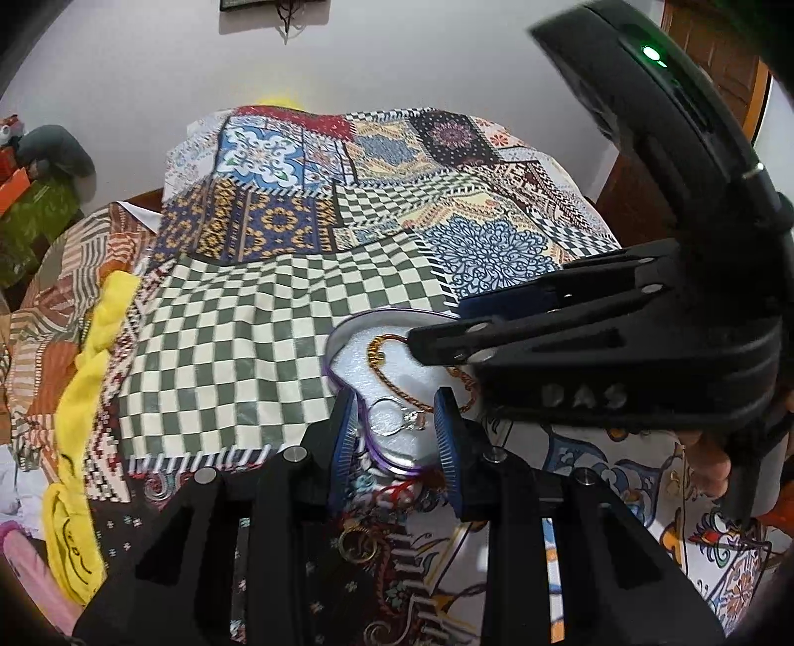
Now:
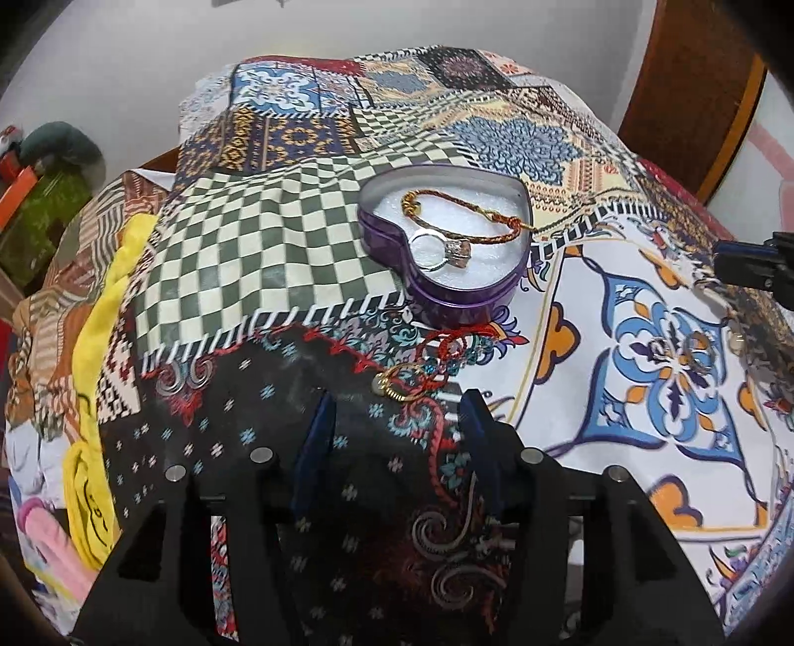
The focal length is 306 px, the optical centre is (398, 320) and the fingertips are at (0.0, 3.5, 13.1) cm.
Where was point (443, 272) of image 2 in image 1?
[399, 436]
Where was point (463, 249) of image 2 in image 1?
[419, 421]
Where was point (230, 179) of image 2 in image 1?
[207, 268]
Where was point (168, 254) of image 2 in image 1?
[147, 361]
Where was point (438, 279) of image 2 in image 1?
[393, 445]
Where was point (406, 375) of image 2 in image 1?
[361, 517]
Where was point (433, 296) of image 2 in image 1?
[388, 462]
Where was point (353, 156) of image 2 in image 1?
[329, 256]
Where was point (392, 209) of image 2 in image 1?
[358, 359]
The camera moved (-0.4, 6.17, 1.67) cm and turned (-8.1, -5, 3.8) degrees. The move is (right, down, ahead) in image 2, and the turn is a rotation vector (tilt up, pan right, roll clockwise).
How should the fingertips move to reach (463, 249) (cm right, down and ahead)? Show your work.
Match in image 1: (419, 421)
Lens distortion: small
With the camera's turn undone = (419, 421) rotated by (8.1, 5, -3.8) degrees = (450, 373)
Parallax in y = 373 − 249 = 124 px
Pixels from centre = 373 − 320 = 53 px
Depth = (focal length × move down − pixels from centre × move ahead) / parallax = (306 × 6.17 − 53 × 1.67) / 124 = (1888.02 − 88.51) / 124 = 1799.51 / 124 = 14.5 cm
Right of the camera ≈ 3.2 cm
Down from the camera ≈ -3.5 cm
Offset = (right, down, depth) − fingertips = (3.2, -3.5, 14.5) − (0.0, 3.5, 13.1) = (3.2, -7.0, 1.4) cm
If I closed now, would that point be between the fingertips? no
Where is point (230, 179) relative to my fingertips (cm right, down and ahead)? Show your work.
Match in image 1: (207, 268)
Lens distortion: too large to triangulate
Depth by eye ≈ 23.8 cm
Right of the camera ≈ -16.1 cm
Down from the camera ≈ -13.5 cm
Offset = (right, down, depth) − fingertips = (-16.1, -13.5, 23.8) − (0.0, 3.5, 13.1) = (-16.1, -17.0, 10.7) cm
If I closed now, would that point be between the fingertips? no
